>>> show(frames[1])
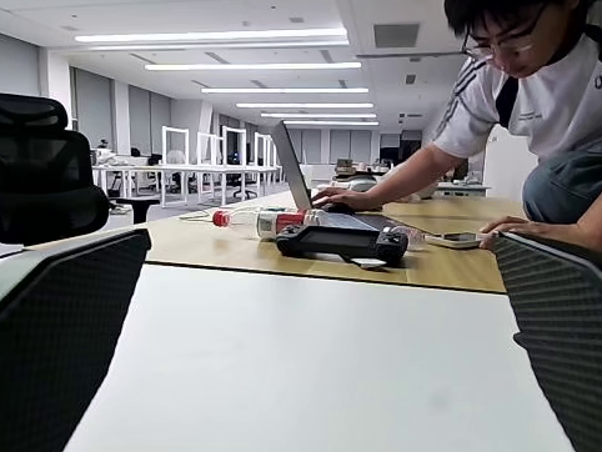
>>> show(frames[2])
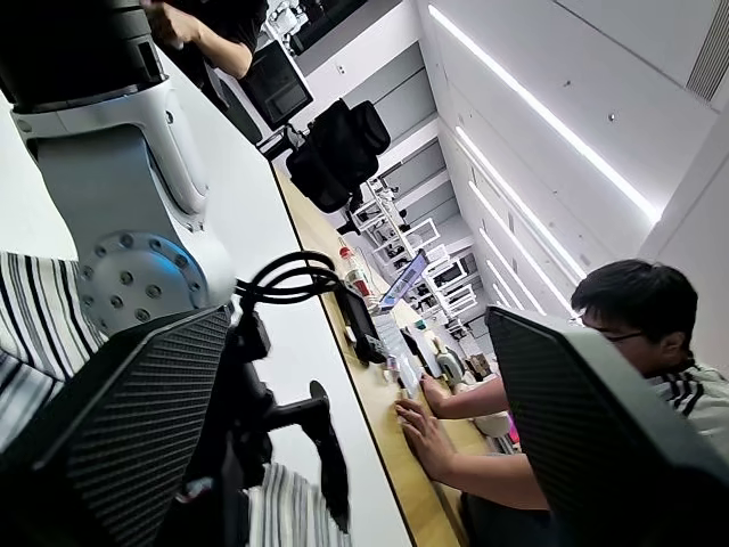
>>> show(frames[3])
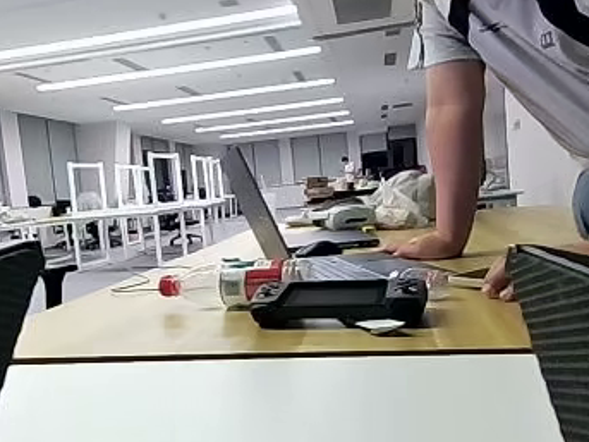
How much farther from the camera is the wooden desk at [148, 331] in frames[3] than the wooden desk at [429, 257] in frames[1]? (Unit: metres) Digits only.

0.101

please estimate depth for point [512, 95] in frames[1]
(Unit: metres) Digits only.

0.778

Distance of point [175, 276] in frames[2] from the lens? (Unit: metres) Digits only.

0.178

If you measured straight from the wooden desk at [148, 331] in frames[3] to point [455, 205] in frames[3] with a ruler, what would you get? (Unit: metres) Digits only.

0.615

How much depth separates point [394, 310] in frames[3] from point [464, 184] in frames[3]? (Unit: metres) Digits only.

0.421

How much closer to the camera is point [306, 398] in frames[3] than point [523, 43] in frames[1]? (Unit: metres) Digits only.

0.191

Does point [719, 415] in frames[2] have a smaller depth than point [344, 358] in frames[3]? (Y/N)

N

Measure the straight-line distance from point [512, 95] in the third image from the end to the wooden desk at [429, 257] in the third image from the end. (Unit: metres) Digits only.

0.490

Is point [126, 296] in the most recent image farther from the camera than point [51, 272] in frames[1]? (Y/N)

Y

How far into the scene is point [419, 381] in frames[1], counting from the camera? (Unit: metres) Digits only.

0.233

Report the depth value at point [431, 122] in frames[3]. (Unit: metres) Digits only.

1.023

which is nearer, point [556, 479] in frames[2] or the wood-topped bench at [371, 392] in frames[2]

point [556, 479] in frames[2]

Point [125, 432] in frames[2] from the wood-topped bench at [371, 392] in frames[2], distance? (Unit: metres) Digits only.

0.620

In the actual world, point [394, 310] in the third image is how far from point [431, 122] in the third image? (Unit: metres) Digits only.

0.569

